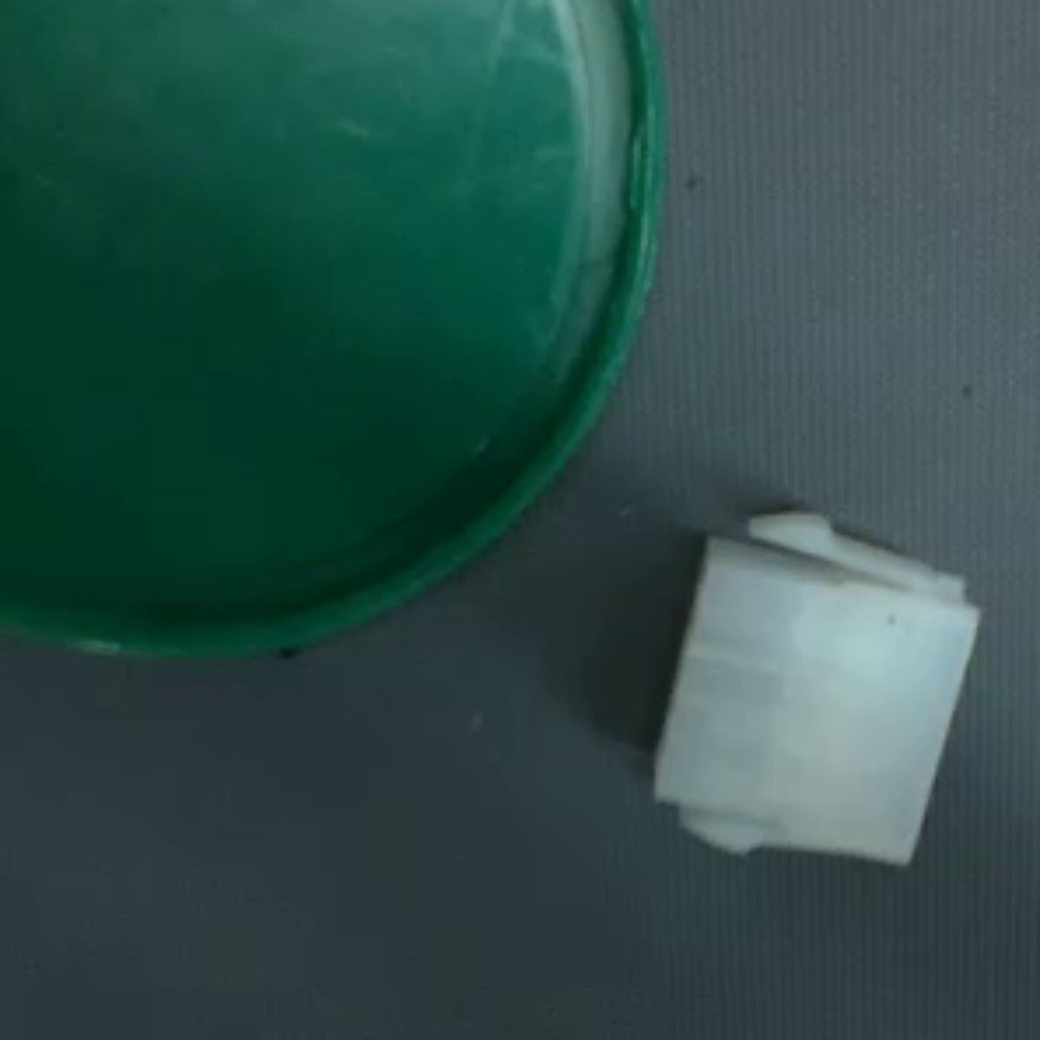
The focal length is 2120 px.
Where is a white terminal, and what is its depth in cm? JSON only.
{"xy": [831, 646], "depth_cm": 18.6}
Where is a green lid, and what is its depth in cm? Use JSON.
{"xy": [159, 236], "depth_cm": 18.8}
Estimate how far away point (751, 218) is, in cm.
18.8
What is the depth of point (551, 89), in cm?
18.4
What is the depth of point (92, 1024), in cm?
21.3
